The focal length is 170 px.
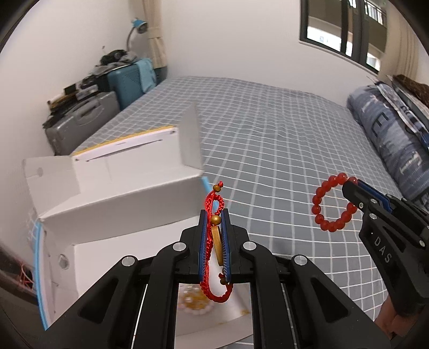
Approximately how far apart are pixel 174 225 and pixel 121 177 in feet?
0.740

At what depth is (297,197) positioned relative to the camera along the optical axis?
38.3cm

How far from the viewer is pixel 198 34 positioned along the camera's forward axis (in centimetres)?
83.8

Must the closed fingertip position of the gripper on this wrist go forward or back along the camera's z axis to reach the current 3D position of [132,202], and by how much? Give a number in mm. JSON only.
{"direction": "forward", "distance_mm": 106}

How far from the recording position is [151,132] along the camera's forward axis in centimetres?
43.2

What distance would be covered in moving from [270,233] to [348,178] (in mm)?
219

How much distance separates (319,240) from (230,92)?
2.967ft

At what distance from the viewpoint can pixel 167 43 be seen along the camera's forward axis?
915mm

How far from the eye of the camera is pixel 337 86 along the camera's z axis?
2.611ft

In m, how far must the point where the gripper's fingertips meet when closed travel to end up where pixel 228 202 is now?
0.244

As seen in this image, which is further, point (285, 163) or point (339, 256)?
point (285, 163)

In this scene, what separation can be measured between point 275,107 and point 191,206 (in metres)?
0.778

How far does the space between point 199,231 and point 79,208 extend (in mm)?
235

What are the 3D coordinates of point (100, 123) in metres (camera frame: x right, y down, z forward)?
(-0.615, -0.288, 0.714)

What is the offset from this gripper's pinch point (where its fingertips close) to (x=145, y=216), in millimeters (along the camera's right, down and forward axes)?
(-122, 38, 146)

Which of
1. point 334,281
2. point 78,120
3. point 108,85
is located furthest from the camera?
point 108,85

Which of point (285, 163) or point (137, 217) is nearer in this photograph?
point (137, 217)

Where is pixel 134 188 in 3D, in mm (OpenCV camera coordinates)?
(-120, 18, 230)

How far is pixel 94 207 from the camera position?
0.211 metres

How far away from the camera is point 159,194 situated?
0.249 m

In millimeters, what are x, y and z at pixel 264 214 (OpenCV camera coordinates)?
(115, 84, 349)

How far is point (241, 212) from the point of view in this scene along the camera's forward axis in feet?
1.155

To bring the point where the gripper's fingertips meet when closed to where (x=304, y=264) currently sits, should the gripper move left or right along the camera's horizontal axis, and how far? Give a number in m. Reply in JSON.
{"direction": "right", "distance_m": 0.040}

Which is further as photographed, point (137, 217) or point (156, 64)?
point (156, 64)

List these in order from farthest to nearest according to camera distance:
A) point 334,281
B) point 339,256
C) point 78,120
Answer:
1. point 78,120
2. point 339,256
3. point 334,281

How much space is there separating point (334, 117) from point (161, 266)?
3.656ft

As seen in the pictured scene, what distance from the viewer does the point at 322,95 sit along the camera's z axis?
0.893 metres
